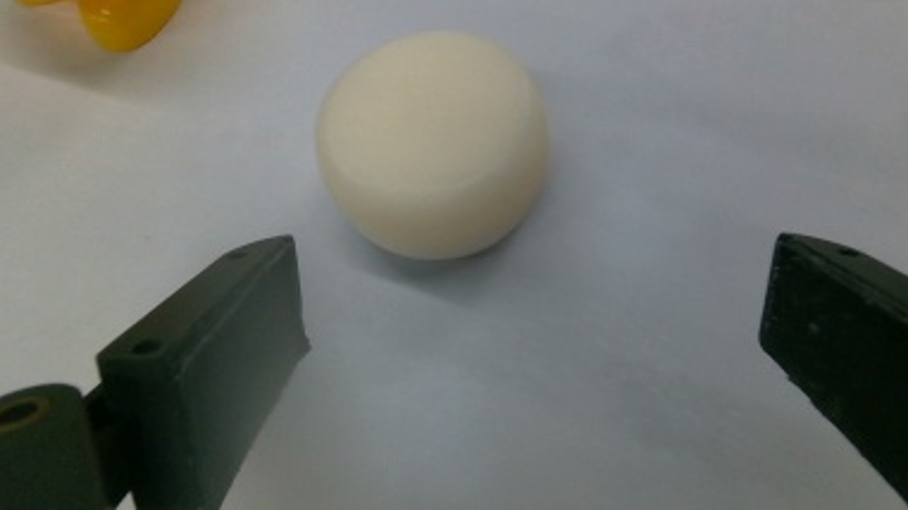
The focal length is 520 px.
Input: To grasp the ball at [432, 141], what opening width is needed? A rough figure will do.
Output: 6 cm
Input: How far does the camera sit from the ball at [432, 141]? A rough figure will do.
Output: 14 cm
